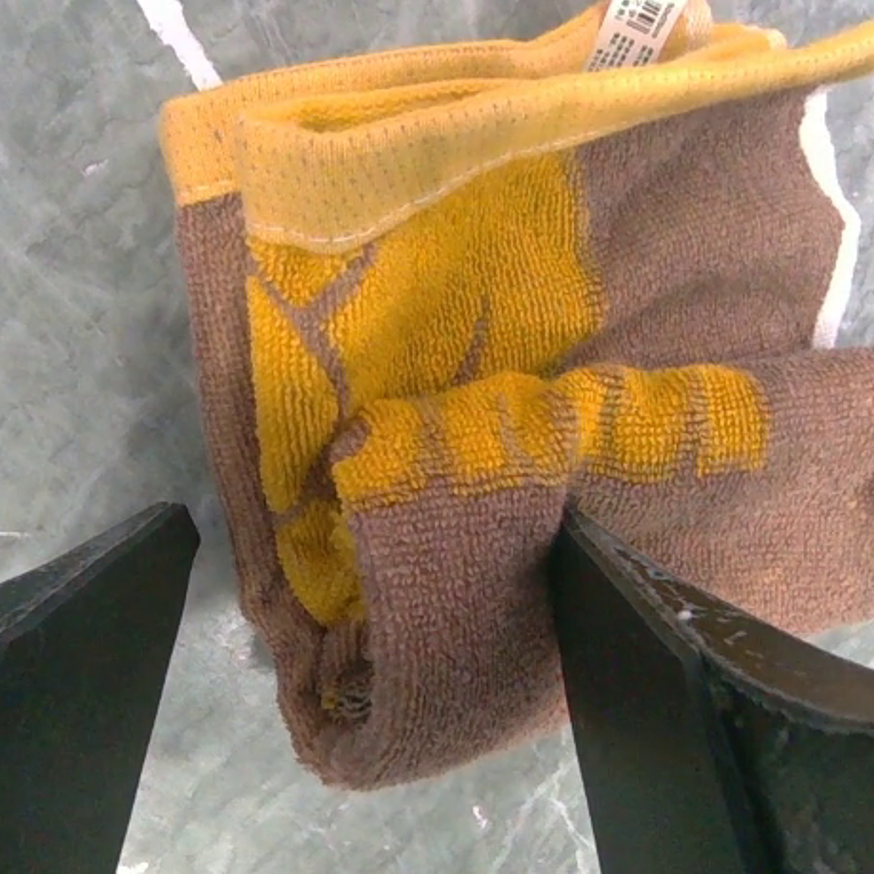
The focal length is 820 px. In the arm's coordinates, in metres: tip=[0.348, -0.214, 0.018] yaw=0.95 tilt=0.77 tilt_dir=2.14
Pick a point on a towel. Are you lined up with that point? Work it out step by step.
Towel: pixel (519, 247)
Going straight down, the gripper lands at: (363, 519)
Error right in the image ≈ 0.026 m
Error up in the image ≈ 0.048 m
Image right, in the arm's axes = (cos(yaw), sin(yaw)) = (cos(0.95), sin(0.95)) = (0.582, 0.813)
Image up, in the arm's axes = (-sin(yaw), cos(yaw)) = (-0.813, 0.582)
Move = error right × image right + error up × image up = 0.026 × (0.582, 0.813) + 0.048 × (-0.813, 0.582) = (-0.024, 0.049) m
Goal = tip + move = (0.348, -0.214) + (-0.024, 0.049) = (0.324, -0.165) m
Length of the move = √((-0.024)² + 0.049²) = 0.055 m
Lined up (within 0.02 m)? 0.055 ≥ 0.02, so no
